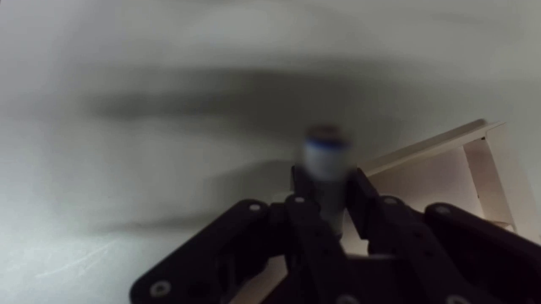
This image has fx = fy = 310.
[request] Give me the depth of pixel (x=40, y=120).
[reply] 0.179 m
[request] So how much further back is pixel (x=483, y=54) than pixel (x=49, y=203), then?
[reply] 0.143 m
[request] Relative to pixel (x=306, y=258), how far back does pixel (x=3, y=66) sit?
[reply] 0.088 m
[request] What's the distance from my viewpoint to pixel (x=213, y=82)?
[reply] 0.217 m
[request] Tell me the distance from the viewpoint to pixel (x=169, y=32).
[reply] 0.210 m
[request] If you stretched a string from pixel (x=40, y=120) straight to pixel (x=169, y=32), how long would it be?
[reply] 0.095 m
[request] Can you measure pixel (x=3, y=66) to pixel (x=306, y=258)?
[reply] 0.200 m
